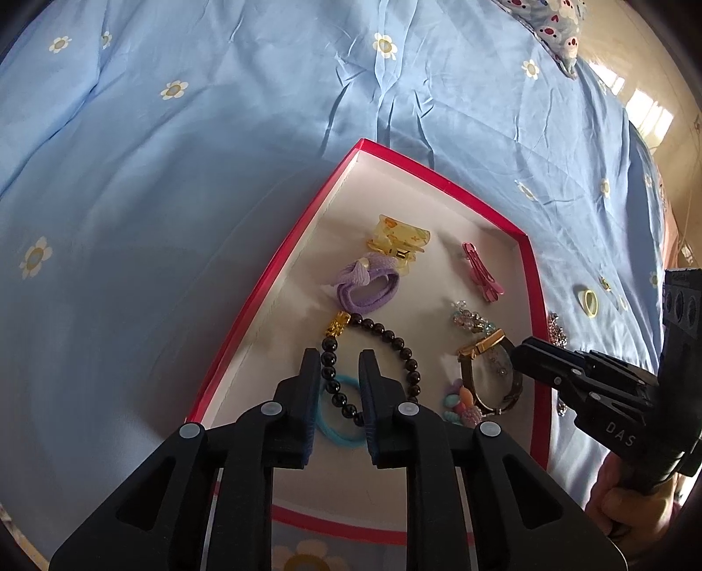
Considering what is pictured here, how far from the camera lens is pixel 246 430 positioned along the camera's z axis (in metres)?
0.066

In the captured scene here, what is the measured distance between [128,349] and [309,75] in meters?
0.399

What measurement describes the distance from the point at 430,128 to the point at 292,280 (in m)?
0.351

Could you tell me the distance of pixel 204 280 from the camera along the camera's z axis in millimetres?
151

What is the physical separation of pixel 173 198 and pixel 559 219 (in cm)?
55.7

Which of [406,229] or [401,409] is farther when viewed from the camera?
[406,229]

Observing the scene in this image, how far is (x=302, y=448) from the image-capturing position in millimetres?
66

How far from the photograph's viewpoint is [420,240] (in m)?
0.185

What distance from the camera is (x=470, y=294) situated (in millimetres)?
205

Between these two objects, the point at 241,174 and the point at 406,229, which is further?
the point at 241,174

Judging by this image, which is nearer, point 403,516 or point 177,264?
point 403,516

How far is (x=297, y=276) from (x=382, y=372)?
0.254 feet

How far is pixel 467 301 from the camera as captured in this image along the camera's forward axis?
0.658 ft

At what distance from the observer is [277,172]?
0.756 ft

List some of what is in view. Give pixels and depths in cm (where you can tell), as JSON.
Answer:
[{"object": "purple hair tie", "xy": [366, 286]}, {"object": "black bead bracelet", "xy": [395, 340]}, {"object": "red-rimmed tray", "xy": [281, 263], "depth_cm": 14.4}, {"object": "gold watch", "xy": [480, 348], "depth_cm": 15.8}, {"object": "patterned pillow", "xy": [553, 26]}]

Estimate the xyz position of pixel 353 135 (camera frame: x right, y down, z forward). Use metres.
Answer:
(0.020, -0.203, 0.318)

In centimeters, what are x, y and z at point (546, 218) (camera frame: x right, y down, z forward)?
(33.2, -11.2, 32.7)

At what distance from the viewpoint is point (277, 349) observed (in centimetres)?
14.1
